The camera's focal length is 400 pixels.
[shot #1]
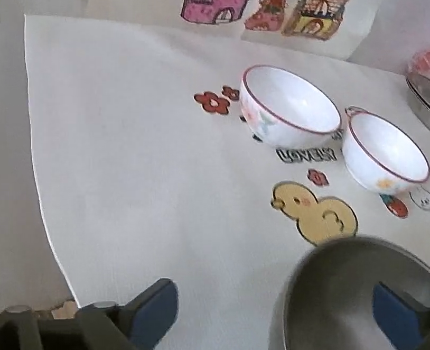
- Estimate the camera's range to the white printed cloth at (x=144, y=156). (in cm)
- 25.8 cm
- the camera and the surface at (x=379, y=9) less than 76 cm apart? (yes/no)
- Yes
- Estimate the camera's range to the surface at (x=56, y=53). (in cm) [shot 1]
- 30.3 cm
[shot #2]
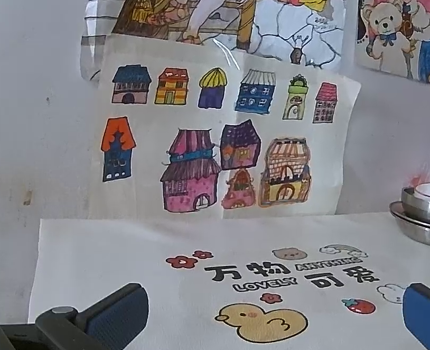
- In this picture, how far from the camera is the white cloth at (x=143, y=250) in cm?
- 42.1 cm
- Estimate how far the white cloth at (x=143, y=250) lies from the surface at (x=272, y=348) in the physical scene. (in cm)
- 20.3 cm
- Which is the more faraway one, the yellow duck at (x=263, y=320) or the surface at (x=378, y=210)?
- The surface at (x=378, y=210)
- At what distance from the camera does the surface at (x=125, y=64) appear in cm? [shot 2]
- 47.1 cm
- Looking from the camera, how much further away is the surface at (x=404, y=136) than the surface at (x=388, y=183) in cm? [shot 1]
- 4.9 cm
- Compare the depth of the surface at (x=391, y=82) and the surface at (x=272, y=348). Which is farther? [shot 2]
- The surface at (x=391, y=82)
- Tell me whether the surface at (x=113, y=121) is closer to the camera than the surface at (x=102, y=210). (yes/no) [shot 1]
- No
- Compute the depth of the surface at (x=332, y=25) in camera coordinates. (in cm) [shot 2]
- 54.7 cm
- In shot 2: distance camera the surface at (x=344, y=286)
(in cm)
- 36.1 cm
